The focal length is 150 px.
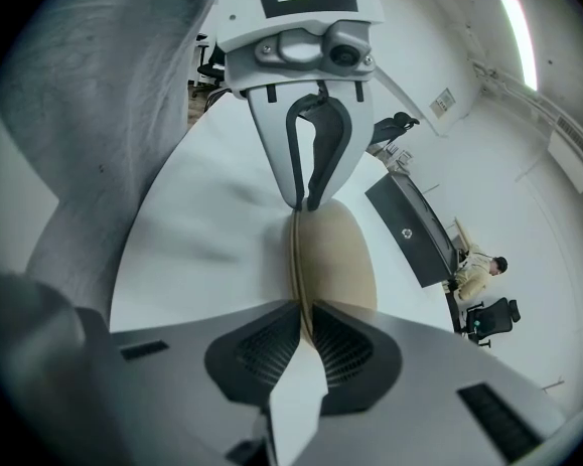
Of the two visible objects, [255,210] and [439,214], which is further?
[439,214]

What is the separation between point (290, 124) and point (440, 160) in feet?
12.733

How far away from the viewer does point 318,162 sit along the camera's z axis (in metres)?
0.122

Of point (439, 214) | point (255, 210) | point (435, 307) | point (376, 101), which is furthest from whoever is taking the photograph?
point (439, 214)

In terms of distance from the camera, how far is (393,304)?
0.195 metres

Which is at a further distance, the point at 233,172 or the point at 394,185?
the point at 394,185

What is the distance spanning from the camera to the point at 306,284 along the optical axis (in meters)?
0.123

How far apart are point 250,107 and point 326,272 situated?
13.2 centimetres

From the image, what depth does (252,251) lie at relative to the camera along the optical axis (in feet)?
0.494

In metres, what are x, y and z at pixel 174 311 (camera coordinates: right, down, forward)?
(-0.094, 0.063, 0.101)

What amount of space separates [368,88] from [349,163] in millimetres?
60

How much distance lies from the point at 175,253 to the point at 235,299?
67 millimetres

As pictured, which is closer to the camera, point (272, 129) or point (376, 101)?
point (272, 129)

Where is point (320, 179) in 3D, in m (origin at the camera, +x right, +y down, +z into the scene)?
(0.023, -0.042, 0.114)

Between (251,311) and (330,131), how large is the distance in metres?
0.144

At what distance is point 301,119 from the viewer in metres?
0.380

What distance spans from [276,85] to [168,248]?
0.503 feet

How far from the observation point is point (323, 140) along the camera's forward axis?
11.8 centimetres

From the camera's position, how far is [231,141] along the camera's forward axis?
21.0 cm

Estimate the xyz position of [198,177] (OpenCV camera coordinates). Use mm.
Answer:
(-110, -64, 161)

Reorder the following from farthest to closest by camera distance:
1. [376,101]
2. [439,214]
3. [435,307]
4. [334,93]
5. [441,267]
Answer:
[439,214] → [376,101] → [435,307] → [441,267] → [334,93]

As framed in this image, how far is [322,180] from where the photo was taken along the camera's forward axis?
0.114 m

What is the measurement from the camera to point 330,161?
106 mm
